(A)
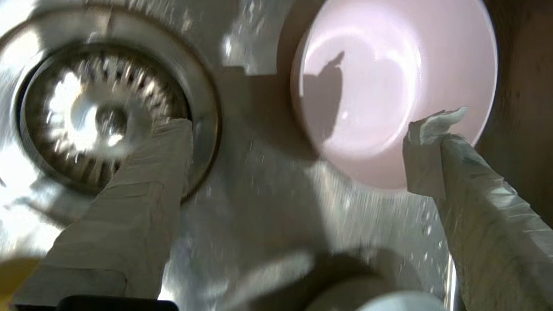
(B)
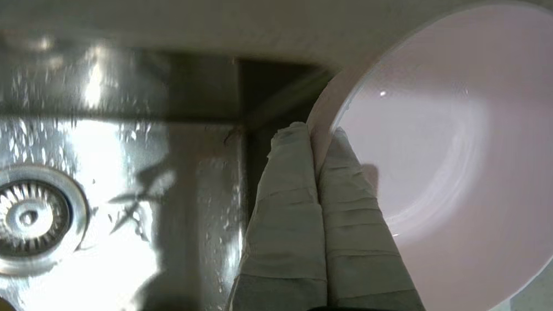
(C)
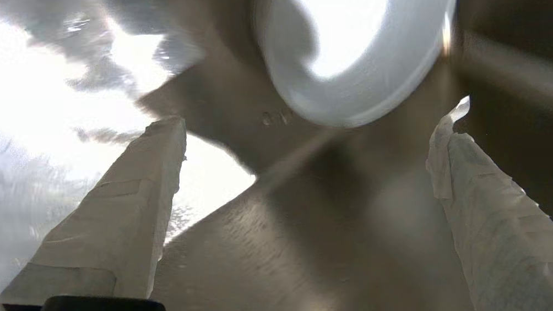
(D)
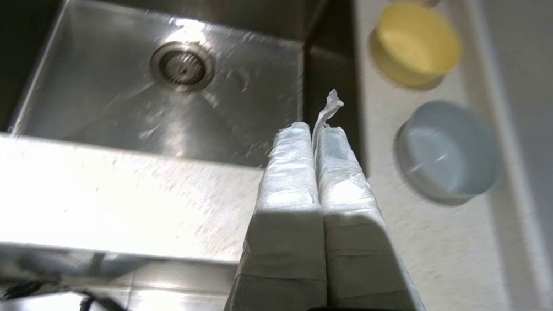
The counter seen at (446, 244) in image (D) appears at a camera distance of 15.0 inches.
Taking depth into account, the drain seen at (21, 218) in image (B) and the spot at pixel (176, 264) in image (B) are 6.7 inches apart.
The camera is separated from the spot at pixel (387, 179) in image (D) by 15.8 inches.
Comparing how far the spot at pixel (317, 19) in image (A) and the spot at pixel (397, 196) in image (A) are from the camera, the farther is the spot at pixel (397, 196) in image (A).
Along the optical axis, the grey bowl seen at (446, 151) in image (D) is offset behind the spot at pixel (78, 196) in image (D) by 4.4 inches.
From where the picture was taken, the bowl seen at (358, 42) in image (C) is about 9.8 inches away.
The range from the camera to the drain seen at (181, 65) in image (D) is 26.3 inches.
